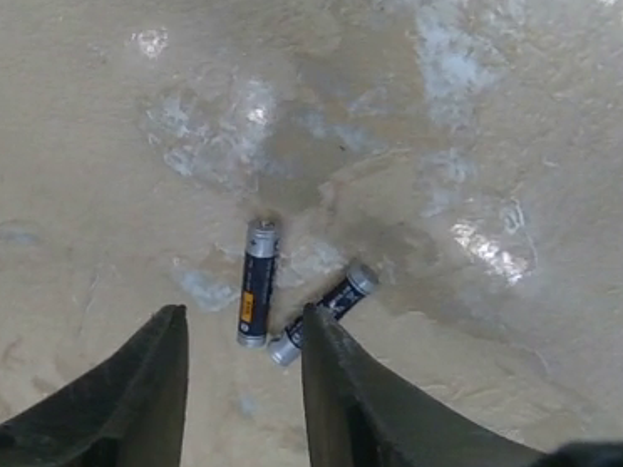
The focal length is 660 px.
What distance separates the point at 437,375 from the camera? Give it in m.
Seen from the camera, the point at 437,375 lies at a depth of 0.218 m.

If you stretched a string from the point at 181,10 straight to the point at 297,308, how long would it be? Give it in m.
As the crow flies, the point at 181,10 to the point at 297,308 is 0.097 m.

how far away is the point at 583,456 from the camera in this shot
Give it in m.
In camera coordinates, the point at 583,456 has a depth of 0.035 m.

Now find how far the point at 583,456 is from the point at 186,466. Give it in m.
distance from the point at 186,466 to the point at 583,456 is roughly 0.233 m

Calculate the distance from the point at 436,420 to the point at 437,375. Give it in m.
The direct distance between the point at 436,420 and the point at 437,375 works out to 0.137 m.

